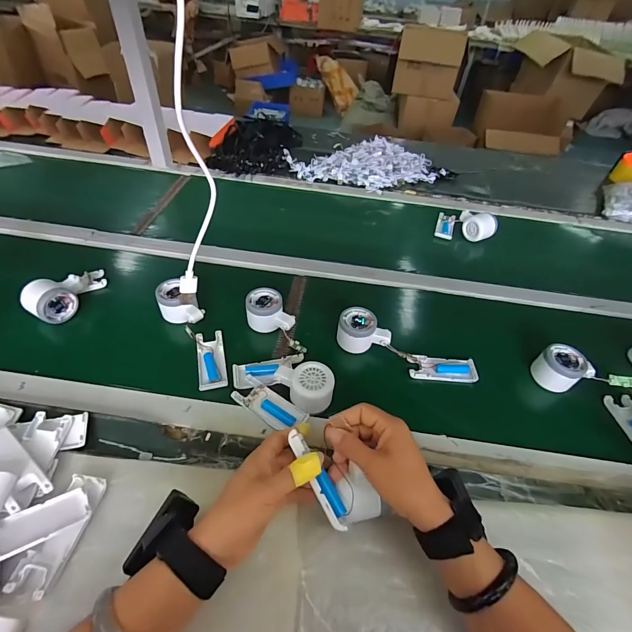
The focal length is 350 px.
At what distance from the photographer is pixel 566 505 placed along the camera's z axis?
1.343 ft

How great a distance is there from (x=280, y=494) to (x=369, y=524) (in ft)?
0.43

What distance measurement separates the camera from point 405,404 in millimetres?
536

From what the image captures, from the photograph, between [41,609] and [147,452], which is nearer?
[41,609]

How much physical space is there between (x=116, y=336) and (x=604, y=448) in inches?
32.66

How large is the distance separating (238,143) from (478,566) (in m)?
1.09

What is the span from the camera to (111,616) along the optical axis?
26.0cm

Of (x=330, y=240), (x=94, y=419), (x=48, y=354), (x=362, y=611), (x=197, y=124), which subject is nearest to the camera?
(x=362, y=611)

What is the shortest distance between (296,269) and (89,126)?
0.80 metres

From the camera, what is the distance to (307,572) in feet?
1.16

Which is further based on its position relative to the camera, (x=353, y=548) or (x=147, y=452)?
(x=147, y=452)

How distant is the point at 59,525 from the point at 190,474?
0.424 ft

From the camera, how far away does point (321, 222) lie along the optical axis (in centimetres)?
88.3

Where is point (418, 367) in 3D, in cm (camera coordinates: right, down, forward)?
(16.1, 8.1, 54.5)

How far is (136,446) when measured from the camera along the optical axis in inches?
16.67

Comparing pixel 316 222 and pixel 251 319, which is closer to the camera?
pixel 251 319

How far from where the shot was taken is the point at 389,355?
1.819ft

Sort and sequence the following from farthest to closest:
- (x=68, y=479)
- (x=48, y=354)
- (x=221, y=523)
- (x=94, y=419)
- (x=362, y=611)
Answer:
(x=48, y=354) → (x=94, y=419) → (x=68, y=479) → (x=362, y=611) → (x=221, y=523)

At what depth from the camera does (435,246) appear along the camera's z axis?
81.7 cm

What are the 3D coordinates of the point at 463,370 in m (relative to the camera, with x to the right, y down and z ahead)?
(0.230, 0.084, 0.540)

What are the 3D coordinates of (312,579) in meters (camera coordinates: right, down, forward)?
(-0.003, 0.264, 0.349)

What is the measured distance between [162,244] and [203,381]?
39.2cm

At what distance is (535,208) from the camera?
94.0 cm
